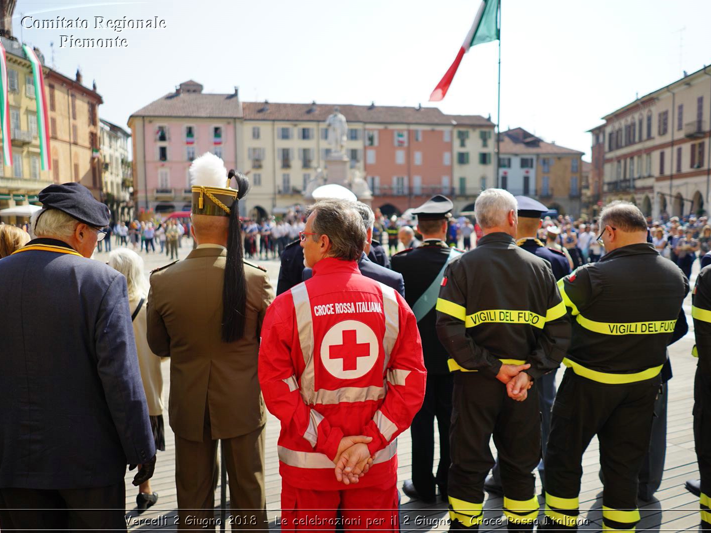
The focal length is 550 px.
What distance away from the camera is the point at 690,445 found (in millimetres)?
4896

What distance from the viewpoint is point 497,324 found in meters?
3.18

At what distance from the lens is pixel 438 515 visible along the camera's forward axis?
3750mm

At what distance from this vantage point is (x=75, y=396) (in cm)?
242

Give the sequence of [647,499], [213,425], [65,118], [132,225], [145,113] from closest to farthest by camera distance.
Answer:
[213,425], [647,499], [65,118], [132,225], [145,113]

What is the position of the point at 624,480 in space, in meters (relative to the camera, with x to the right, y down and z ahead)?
(1.64, 1.31, 3.33)

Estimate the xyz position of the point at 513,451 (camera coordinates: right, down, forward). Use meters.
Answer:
(0.93, 1.09, 3.20)

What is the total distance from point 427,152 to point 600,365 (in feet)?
206

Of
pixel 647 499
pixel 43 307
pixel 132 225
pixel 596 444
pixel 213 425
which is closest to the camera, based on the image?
pixel 43 307

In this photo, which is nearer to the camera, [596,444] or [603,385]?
[603,385]

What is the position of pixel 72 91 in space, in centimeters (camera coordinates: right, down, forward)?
(-593, -367, 1148)

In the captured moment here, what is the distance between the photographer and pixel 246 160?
5885 cm

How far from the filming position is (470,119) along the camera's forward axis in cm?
6658

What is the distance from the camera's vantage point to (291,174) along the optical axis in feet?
196

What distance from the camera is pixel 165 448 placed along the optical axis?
4.98 meters

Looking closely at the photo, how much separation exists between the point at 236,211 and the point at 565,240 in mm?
14917

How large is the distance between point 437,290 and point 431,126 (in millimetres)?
62203

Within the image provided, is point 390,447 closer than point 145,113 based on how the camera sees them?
Yes

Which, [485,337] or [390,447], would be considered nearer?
[390,447]

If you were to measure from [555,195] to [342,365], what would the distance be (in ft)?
234

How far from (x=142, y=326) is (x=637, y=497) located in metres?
3.73

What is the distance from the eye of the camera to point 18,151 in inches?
308

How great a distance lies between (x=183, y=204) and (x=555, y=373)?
190ft
